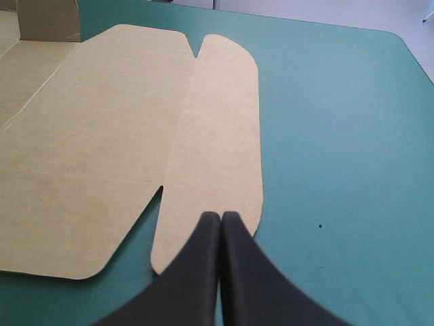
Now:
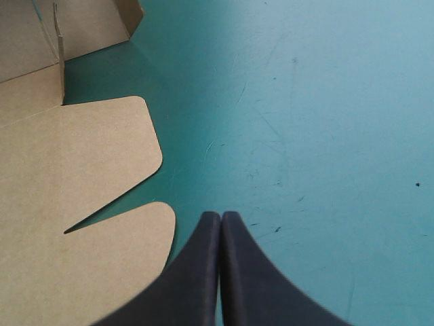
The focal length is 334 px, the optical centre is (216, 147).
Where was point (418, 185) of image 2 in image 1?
[318, 226]
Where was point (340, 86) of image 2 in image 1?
[268, 139]
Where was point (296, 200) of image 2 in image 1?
hidden
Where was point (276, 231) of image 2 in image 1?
hidden
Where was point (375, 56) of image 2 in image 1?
[298, 122]
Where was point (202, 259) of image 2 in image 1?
on the gripper
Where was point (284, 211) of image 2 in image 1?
hidden
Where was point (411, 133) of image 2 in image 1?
[318, 185]
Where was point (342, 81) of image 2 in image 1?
[270, 136]
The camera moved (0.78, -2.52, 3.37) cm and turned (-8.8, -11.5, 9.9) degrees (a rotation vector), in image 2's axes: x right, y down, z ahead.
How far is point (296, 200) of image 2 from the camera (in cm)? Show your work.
Same point in image 1: hidden, so can't triangulate
Depth ≈ 27.8 cm
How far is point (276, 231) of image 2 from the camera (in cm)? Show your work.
Same point in image 1: hidden, so can't triangulate
Depth ≈ 26.4 cm
